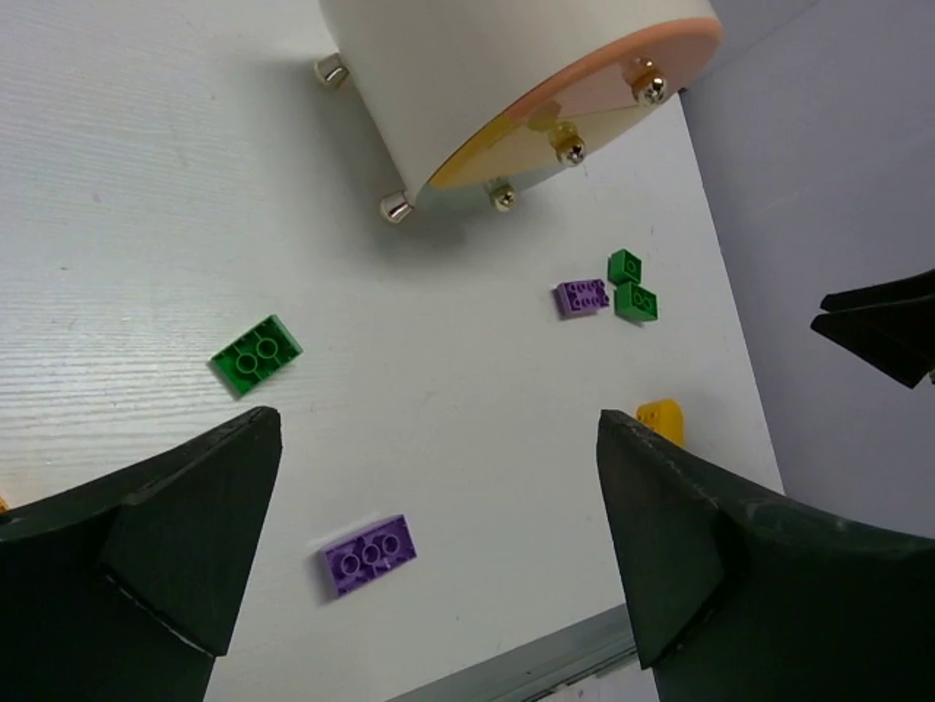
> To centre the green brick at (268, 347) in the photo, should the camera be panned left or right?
left
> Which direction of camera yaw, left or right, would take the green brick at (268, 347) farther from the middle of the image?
right
